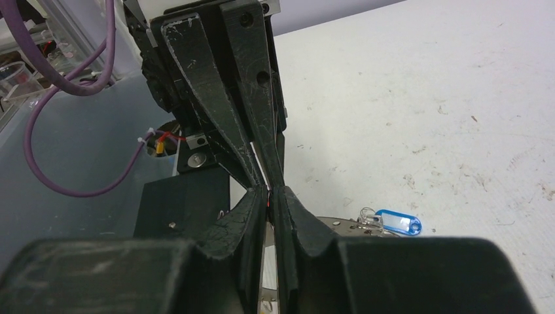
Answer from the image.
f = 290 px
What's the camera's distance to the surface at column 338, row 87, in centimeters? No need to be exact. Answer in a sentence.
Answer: The camera sees the surface at column 338, row 87 at a depth of 49 cm.
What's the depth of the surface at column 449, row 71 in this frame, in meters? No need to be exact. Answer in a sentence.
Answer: The distance between the lens and the surface at column 449, row 71 is 0.45 m.
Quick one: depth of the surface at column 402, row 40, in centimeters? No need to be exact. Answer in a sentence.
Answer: The surface at column 402, row 40 is at a depth of 54 cm.
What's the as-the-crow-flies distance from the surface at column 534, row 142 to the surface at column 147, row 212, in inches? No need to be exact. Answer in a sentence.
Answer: The real-world distance between the surface at column 534, row 142 and the surface at column 147, row 212 is approximately 20 in.
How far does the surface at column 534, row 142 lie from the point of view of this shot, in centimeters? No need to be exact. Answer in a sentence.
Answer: From the viewpoint of this photo, the surface at column 534, row 142 is 34 cm away.
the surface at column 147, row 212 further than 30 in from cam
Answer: no
